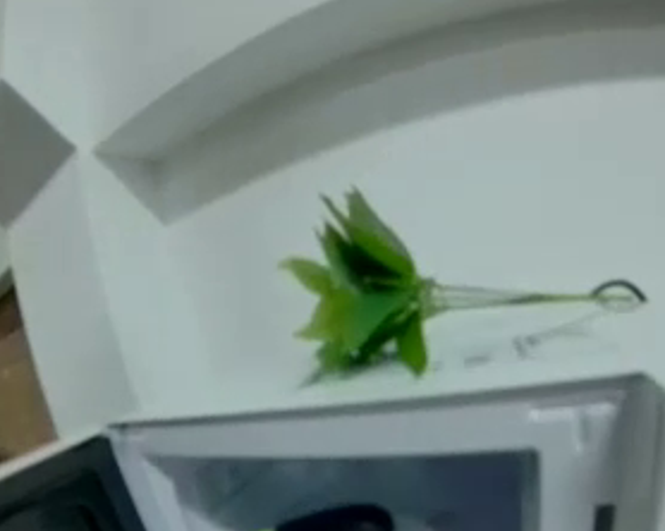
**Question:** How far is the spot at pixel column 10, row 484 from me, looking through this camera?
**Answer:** 15.1 centimeters

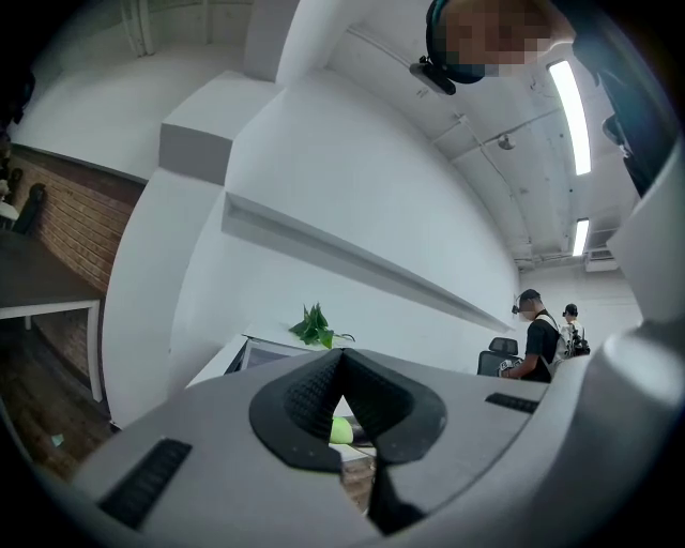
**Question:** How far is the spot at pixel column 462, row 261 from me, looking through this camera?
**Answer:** 132.1 centimeters

